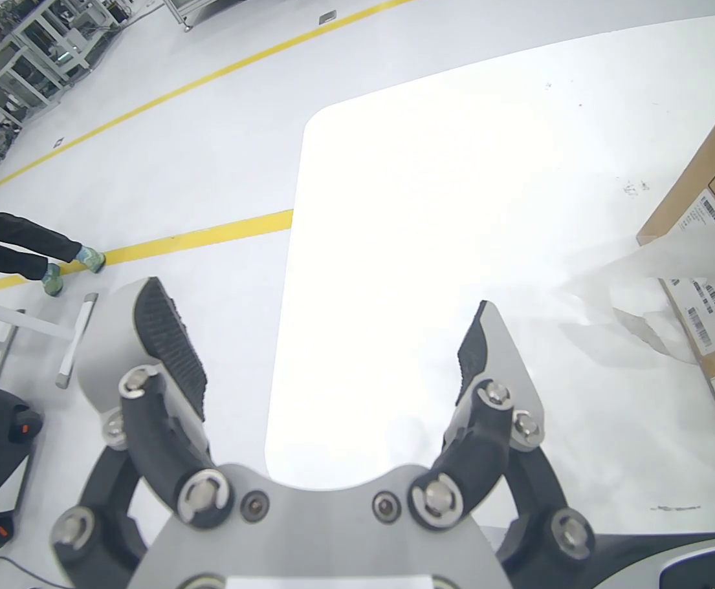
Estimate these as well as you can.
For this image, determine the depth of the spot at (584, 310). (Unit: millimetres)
307 millimetres
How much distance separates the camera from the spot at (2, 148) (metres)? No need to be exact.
2.97 metres
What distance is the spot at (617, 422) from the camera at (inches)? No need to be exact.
10 inches
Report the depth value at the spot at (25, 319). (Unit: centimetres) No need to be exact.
111 centimetres
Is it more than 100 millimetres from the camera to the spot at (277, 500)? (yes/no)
No
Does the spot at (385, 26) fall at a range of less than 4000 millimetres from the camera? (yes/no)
Yes
